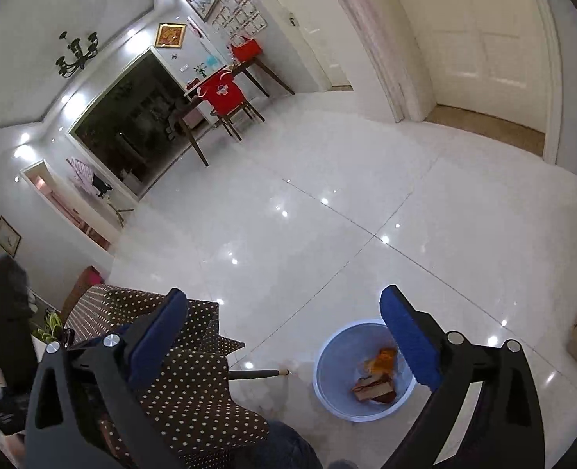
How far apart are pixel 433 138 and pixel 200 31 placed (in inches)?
155.55

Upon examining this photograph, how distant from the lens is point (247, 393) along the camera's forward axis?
2.691ft

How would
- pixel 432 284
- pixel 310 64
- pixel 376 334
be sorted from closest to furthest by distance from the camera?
pixel 376 334, pixel 432 284, pixel 310 64

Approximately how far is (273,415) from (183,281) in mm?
1097

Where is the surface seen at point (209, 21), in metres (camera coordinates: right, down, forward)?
(-1.127, -3.064, 2.325)

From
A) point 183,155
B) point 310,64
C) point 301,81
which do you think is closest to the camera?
point 310,64

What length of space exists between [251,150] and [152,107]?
3007 millimetres

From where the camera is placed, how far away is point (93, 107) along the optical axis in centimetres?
280.7

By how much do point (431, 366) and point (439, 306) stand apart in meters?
0.772

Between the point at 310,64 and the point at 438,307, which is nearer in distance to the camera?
the point at 438,307

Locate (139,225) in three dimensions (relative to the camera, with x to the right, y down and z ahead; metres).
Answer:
(-2.072, -0.105, 2.915)

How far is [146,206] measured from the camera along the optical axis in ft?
10.818

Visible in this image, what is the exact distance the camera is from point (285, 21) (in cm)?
165.9

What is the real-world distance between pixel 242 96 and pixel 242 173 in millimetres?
1065

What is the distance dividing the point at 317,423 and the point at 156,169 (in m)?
4.866

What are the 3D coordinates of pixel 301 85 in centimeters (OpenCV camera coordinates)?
(16.4, -173.7, 244.2)

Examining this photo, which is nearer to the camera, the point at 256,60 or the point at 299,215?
the point at 299,215

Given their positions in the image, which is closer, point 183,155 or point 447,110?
point 447,110

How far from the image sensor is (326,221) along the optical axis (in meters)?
1.173

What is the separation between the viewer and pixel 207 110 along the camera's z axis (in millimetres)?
3555

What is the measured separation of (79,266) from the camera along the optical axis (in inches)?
93.28

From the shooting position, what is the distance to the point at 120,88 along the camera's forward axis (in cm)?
302.1

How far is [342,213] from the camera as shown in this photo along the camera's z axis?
3.757 ft
